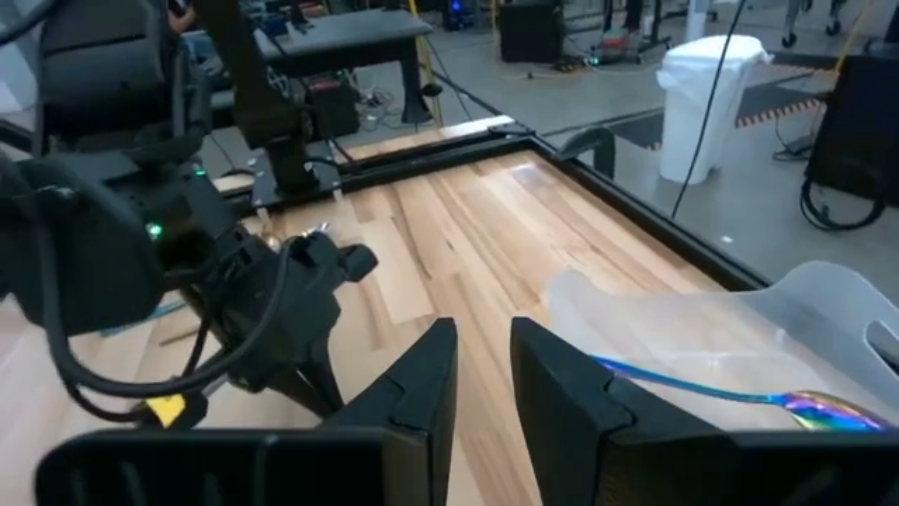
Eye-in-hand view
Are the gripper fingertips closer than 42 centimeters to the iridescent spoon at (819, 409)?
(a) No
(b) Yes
b
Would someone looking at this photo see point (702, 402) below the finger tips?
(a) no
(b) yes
b
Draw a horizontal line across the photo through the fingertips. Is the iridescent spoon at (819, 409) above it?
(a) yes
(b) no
b
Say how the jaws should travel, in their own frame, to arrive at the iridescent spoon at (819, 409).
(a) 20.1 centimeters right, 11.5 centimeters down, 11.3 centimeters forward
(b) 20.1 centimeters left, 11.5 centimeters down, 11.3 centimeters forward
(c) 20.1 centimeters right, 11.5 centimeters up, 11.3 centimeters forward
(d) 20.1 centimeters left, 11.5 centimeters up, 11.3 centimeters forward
a
